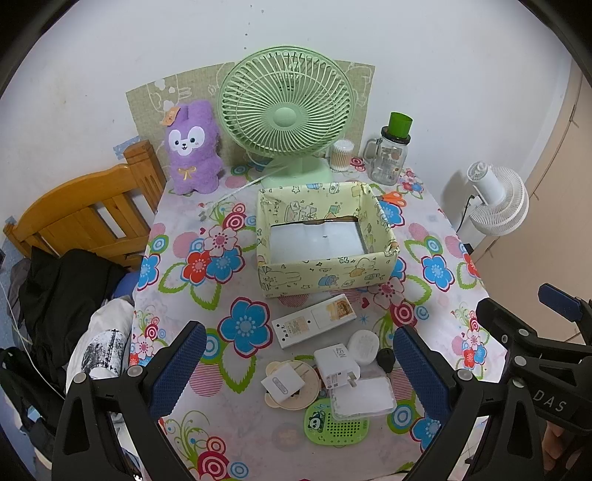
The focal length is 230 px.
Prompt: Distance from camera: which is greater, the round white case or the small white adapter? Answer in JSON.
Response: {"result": "round white case"}

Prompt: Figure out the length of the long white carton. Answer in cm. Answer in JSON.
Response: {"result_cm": 12.0}

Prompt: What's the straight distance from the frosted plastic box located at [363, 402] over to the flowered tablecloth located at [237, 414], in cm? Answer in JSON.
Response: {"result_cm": 17.4}

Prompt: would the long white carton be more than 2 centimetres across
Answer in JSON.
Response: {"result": true}

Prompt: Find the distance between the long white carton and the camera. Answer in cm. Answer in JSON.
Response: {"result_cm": 32.4}

